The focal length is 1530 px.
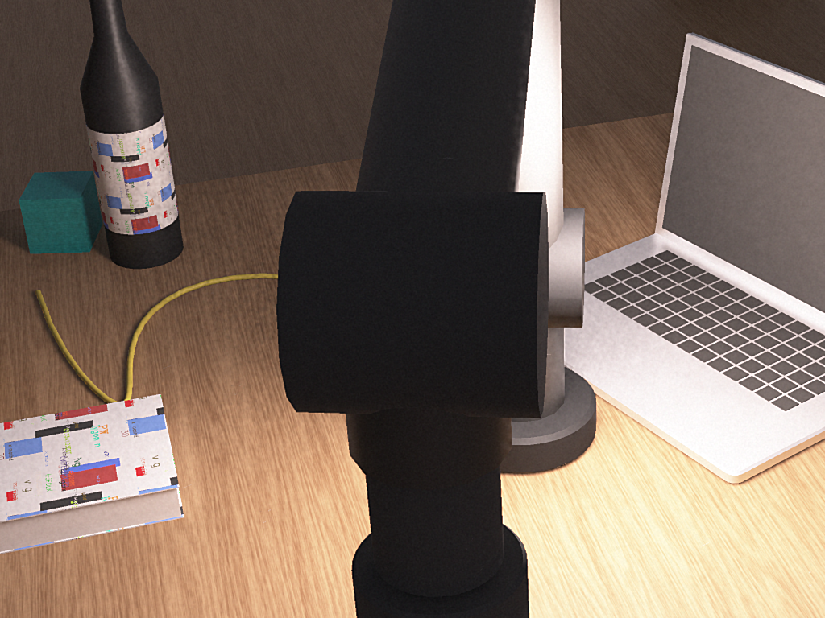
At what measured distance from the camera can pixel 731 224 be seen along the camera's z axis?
1.445m

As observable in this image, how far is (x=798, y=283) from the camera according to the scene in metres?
1.390

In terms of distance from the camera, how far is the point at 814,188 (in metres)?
1.354

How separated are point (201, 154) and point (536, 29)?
2.544 m

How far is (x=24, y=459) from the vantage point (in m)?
1.231

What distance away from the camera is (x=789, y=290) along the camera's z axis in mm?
1402

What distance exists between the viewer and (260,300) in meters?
1.487

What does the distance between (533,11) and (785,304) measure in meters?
0.715

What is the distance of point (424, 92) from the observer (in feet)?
2.211

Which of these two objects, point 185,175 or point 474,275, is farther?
point 185,175

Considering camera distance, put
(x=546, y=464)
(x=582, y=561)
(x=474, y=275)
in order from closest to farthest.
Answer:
(x=474, y=275) < (x=582, y=561) < (x=546, y=464)

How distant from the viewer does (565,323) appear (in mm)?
1176

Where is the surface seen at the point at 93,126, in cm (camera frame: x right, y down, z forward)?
(-30.8, -17.7, 148.4)

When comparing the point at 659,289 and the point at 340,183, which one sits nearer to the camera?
the point at 659,289

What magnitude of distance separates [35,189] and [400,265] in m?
1.066

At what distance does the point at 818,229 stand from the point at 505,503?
0.397 meters

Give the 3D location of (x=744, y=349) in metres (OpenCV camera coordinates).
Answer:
(0.290, 0.036, 1.342)
